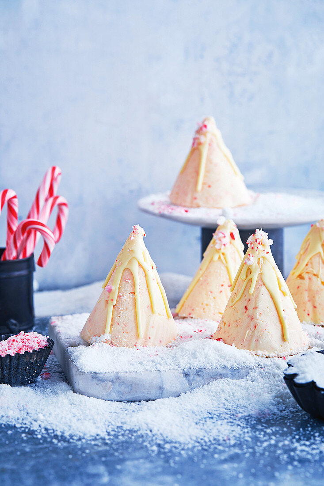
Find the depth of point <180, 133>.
1078 mm.
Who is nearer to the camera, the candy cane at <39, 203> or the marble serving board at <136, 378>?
The marble serving board.
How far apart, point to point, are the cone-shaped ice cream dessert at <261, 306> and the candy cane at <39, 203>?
291 mm.
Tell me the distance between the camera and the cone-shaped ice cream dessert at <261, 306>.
646 mm.
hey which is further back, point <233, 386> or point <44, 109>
Point <44, 109>.
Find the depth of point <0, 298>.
778 mm.
